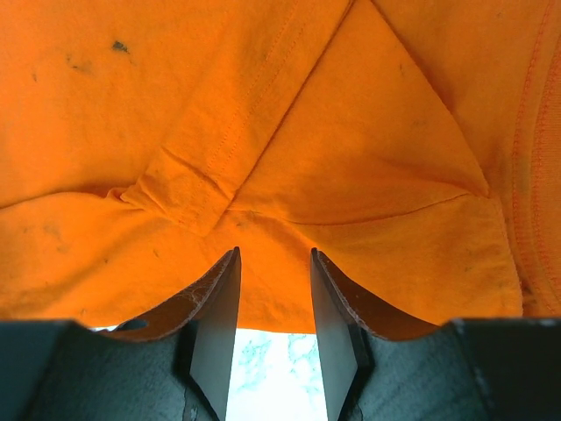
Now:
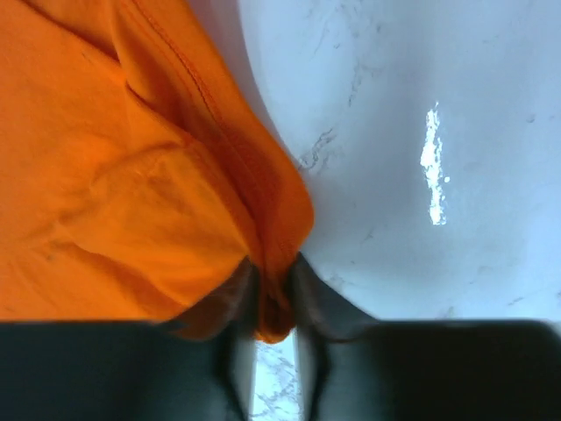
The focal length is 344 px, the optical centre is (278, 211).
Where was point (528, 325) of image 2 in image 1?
on the gripper
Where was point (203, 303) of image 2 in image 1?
on the gripper
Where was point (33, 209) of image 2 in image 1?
[239, 150]
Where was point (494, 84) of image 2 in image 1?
out of view
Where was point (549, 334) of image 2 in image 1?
on the gripper
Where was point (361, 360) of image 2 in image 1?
on the gripper
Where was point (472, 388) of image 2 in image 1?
on the gripper
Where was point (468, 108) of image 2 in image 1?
out of view
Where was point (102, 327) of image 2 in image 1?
on the gripper
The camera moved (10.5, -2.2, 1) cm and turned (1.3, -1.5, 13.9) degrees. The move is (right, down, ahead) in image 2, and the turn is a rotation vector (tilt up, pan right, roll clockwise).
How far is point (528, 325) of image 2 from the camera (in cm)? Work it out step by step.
Same point in image 1: it moves with the camera, so can't triangulate
Estimated depth ≈ 3.4 cm
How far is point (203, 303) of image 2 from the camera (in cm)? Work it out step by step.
Same point in image 1: it moves with the camera, so can't triangulate
Estimated depth ≈ 8.9 cm
